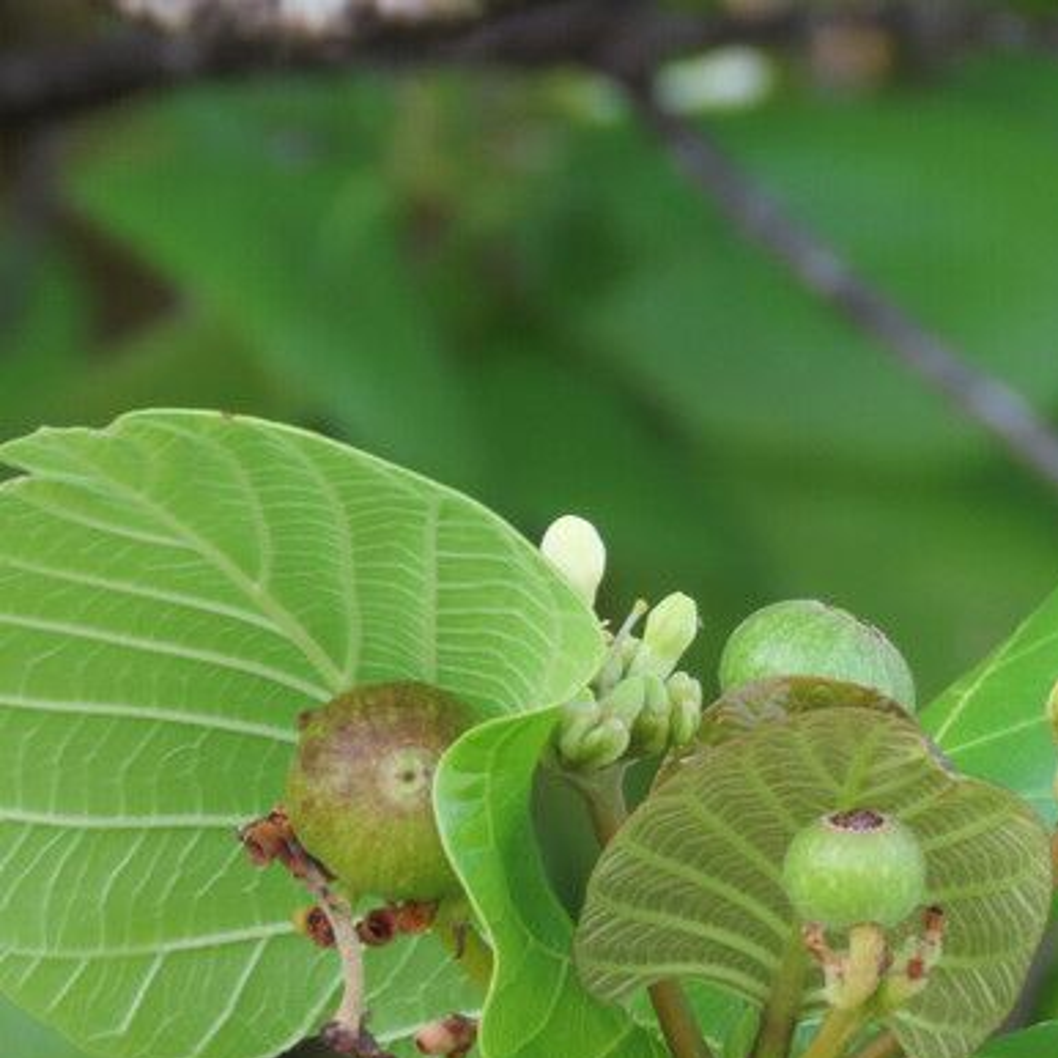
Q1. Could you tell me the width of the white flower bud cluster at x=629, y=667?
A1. 1.7 cm

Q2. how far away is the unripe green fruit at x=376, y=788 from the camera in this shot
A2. 52.6 cm

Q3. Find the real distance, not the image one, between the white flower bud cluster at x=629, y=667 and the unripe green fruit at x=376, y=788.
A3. 4.5 cm

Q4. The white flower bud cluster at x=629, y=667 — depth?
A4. 55.8 cm

